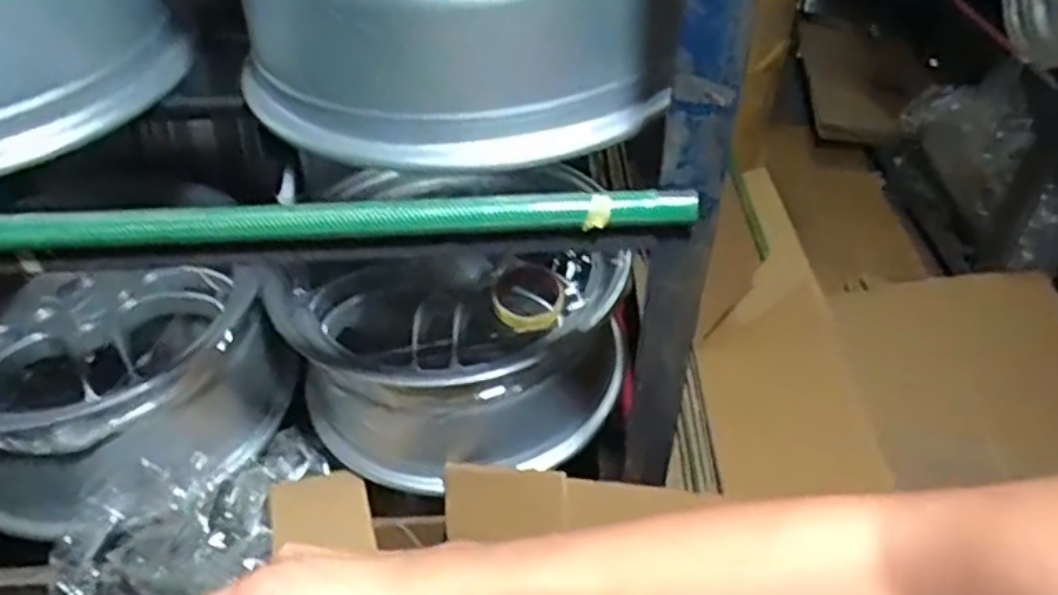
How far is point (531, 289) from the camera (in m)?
0.919
